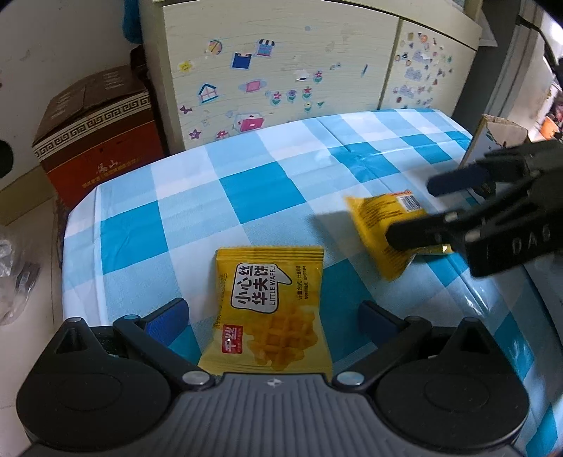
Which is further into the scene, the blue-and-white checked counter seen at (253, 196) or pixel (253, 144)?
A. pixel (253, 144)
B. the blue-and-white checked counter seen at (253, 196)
A

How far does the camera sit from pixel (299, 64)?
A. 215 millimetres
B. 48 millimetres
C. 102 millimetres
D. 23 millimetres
A

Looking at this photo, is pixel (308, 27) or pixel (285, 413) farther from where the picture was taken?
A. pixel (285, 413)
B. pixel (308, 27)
B

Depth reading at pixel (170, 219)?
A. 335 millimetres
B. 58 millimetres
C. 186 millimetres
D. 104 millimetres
C

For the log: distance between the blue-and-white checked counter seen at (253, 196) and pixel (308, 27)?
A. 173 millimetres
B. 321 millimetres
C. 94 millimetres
A

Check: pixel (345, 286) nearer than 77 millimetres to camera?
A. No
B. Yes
A

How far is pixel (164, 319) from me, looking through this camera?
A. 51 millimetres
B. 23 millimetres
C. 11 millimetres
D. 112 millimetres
D

